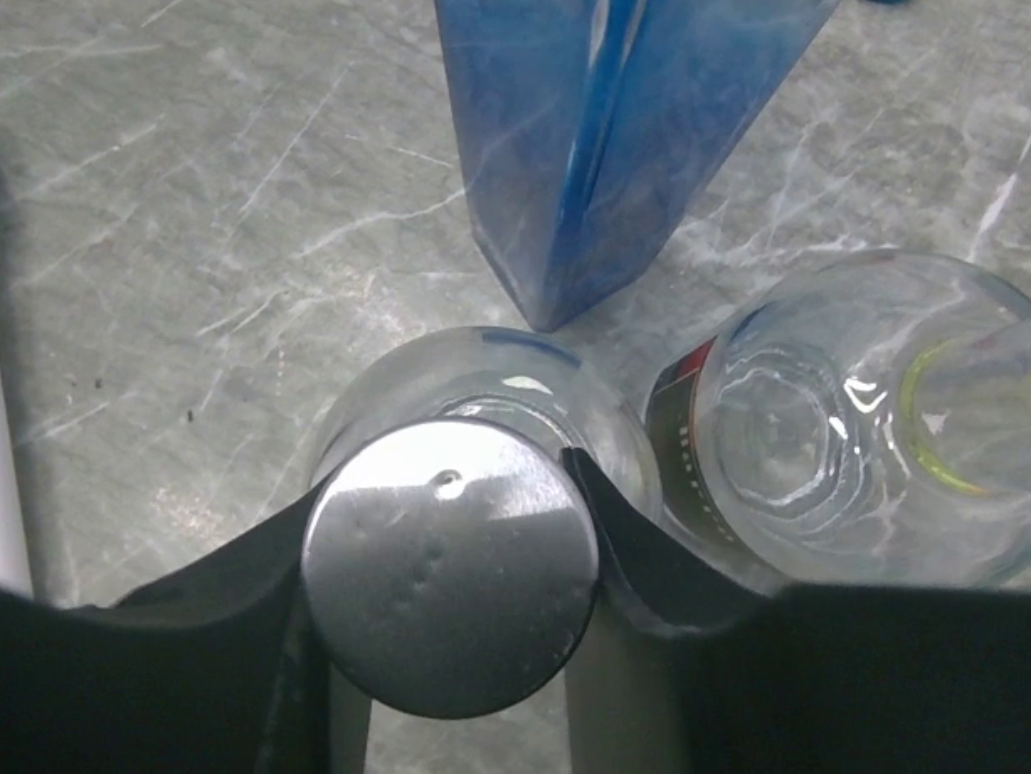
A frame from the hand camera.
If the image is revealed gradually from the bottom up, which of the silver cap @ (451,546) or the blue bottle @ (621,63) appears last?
the blue bottle
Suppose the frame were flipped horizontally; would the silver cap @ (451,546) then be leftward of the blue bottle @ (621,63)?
no
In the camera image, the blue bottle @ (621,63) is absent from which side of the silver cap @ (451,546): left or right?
left
